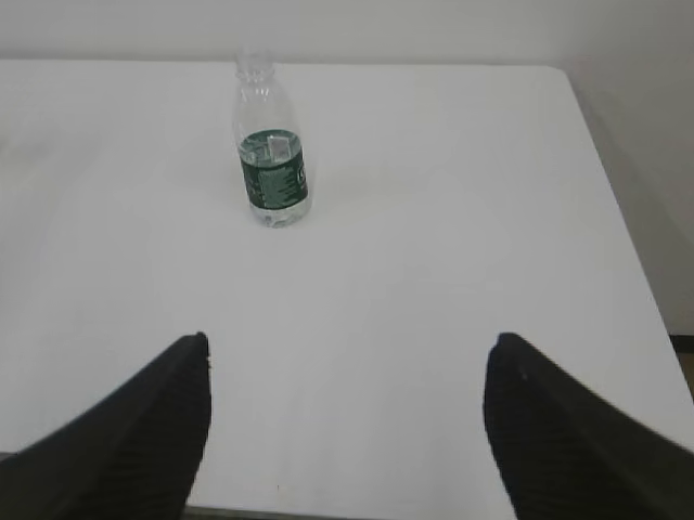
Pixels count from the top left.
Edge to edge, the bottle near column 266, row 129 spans 2.2 inches.
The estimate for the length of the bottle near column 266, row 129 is 6.6 inches.
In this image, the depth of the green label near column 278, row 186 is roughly 19.5 inches.
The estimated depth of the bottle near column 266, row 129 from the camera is 18.5 inches.
